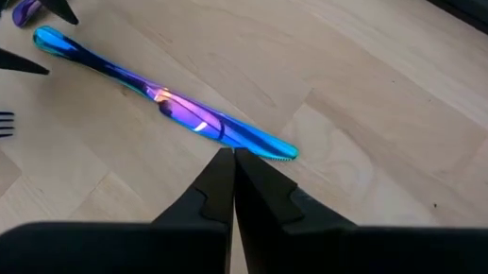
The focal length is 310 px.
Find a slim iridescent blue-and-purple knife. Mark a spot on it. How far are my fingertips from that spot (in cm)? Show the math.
Where the fingertips would meet: pixel (234, 157), depth ≈ 10.9 cm
Slim iridescent blue-and-purple knife: pixel (204, 119), depth ≈ 21.6 cm
Ahead = object depth − fingertip depth = 21.6 − 10.9 = 10.7 cm
Right of the fingertips ≈ -1.1 cm
Down from the fingertips ≈ -0.9 cm
Distance = √(ahead² + right² + down²) = √(10.7² + (-1.1)² + (-0.9)²) = 10.8 cm
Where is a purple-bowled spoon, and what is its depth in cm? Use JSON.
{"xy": [24, 14], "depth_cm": 25.5}
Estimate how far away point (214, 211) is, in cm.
6.2
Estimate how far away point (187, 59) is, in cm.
23.3
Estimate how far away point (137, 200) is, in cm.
21.0
